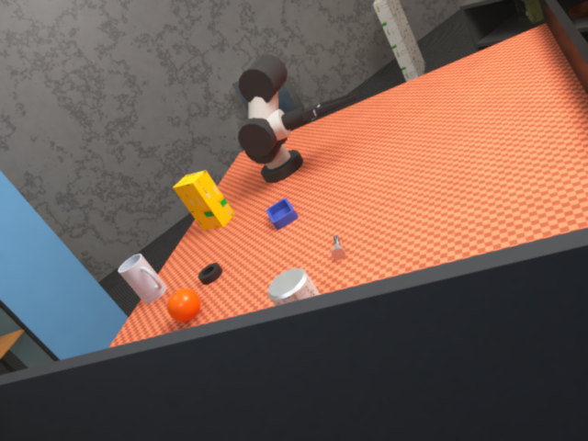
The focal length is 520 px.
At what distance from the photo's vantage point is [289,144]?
5.951 feet

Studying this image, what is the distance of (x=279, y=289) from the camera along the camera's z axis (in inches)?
33.64

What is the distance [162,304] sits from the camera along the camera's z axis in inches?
50.83

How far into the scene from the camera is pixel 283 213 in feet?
4.473

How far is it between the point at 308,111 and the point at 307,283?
68.3cm

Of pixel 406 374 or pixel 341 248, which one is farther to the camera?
pixel 341 248

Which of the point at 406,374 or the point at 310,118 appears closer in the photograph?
the point at 406,374

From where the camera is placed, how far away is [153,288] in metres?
1.321

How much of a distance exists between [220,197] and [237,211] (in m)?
0.075

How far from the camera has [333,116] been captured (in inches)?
71.91

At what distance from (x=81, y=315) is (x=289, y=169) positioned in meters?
1.501

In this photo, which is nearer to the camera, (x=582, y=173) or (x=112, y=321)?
(x=582, y=173)

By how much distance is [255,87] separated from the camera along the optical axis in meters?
1.421

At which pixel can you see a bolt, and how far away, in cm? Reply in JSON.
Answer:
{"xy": [338, 250], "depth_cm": 103.9}

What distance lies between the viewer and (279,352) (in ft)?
1.678

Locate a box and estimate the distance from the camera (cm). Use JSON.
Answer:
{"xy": [204, 200], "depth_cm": 146.0}

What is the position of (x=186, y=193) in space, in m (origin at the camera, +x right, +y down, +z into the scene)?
(-0.306, -0.077, 1.482)

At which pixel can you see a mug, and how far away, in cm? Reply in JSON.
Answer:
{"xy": [142, 278], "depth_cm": 130.2}

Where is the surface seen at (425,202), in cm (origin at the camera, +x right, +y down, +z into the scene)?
(26.8, -3.6, 106.5)

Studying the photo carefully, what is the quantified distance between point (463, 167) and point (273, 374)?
2.410ft
